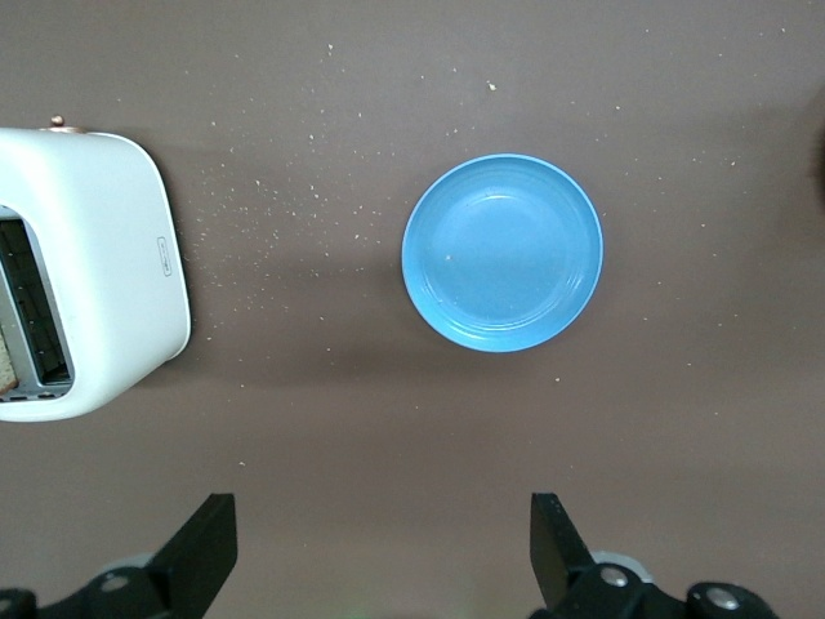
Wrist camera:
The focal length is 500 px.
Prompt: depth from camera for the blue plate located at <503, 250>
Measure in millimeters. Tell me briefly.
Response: The depth is 507 millimetres.

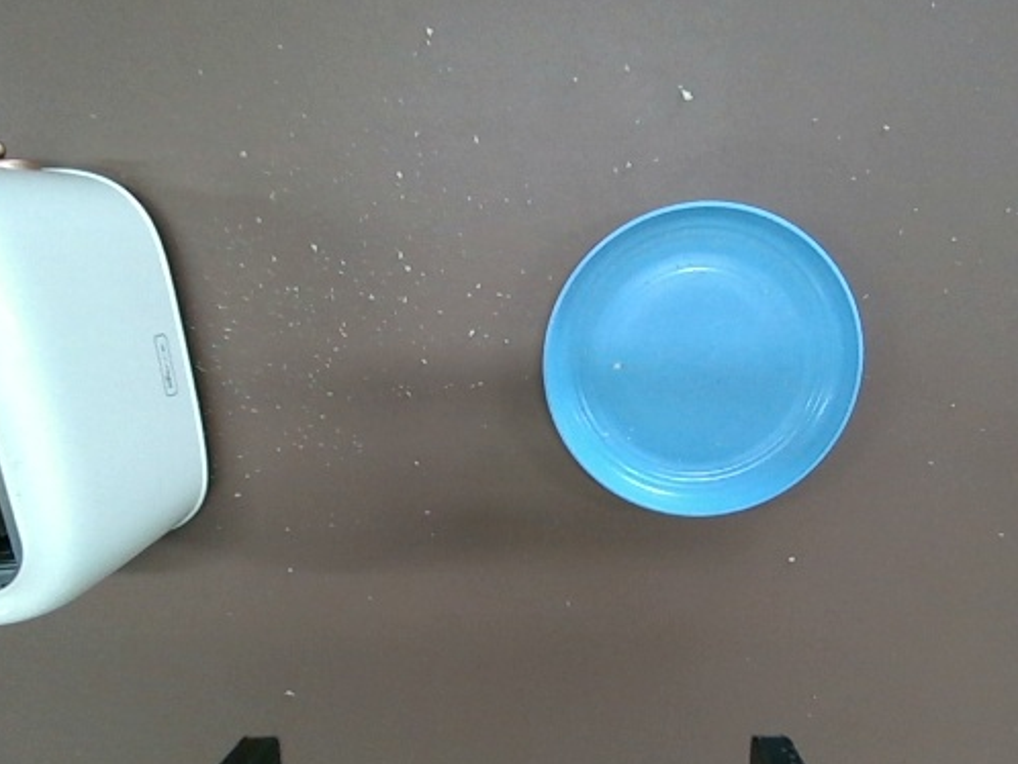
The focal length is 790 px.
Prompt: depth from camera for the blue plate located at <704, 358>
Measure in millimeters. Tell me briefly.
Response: The depth is 506 millimetres.

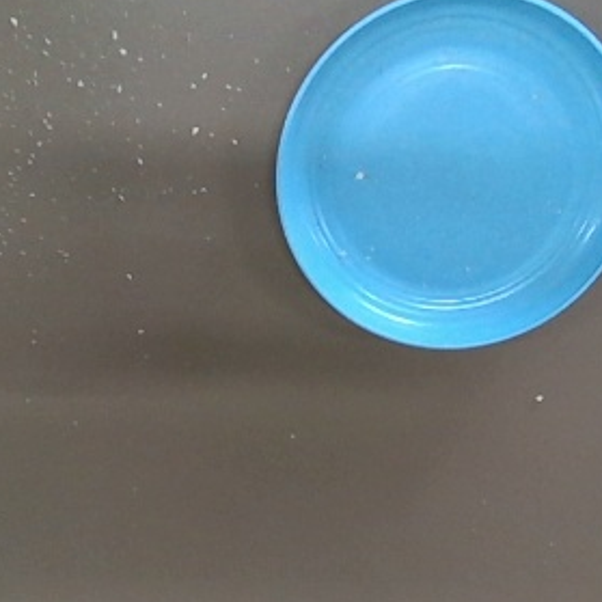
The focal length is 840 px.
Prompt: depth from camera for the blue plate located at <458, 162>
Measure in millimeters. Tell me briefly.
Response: The depth is 468 millimetres.

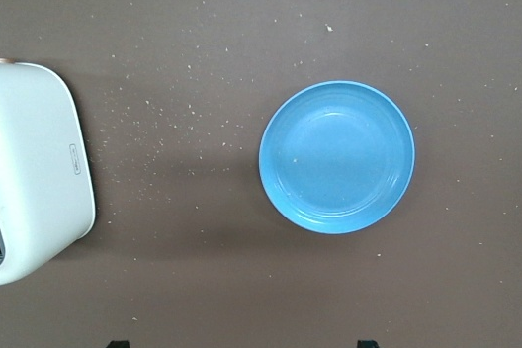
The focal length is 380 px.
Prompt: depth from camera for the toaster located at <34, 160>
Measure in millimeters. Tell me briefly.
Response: The depth is 390 millimetres.

